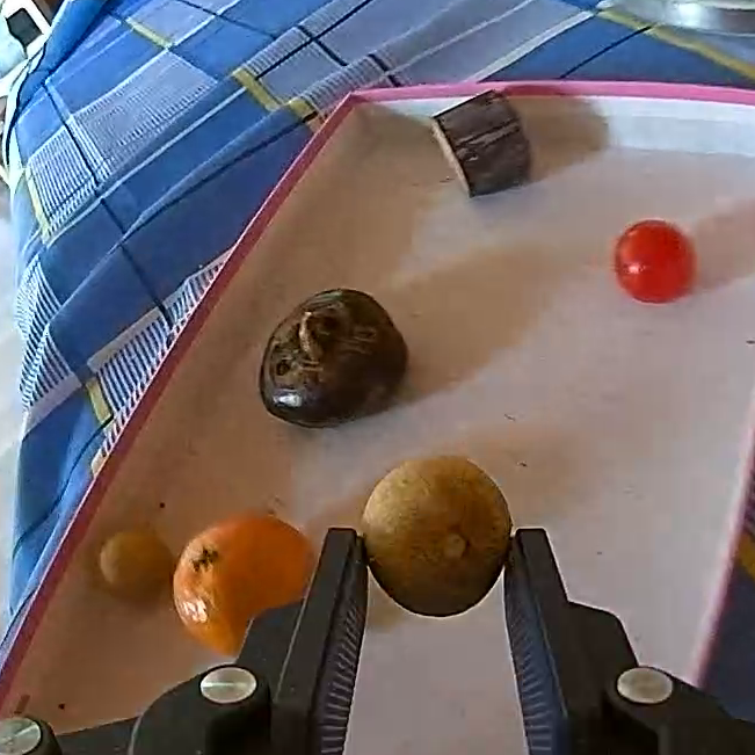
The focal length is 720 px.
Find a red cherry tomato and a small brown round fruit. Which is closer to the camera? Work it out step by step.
Red cherry tomato: at (655, 260), depth ≈ 20.5 cm
Small brown round fruit: at (438, 536), depth ≈ 11.1 cm
Compare the depths: 11.1 < 20.5
Closer to the camera: small brown round fruit
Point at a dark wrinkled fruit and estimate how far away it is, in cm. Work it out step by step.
Location: (334, 358)
Opposite edges: (259, 382), (401, 334)
Apparent span = √((401 − 259)² + (382 − 334)²) = 150 px
Real span ≈ 4.9 cm
Distance from the camera = focal length × real span ÷ apparent span = 720 × 4.9 ÷ 150 = 23.5 cm
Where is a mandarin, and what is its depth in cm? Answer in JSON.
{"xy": [241, 579], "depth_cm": 17.1}
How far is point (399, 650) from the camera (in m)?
0.181
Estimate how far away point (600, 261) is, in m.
0.235
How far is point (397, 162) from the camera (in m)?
0.300
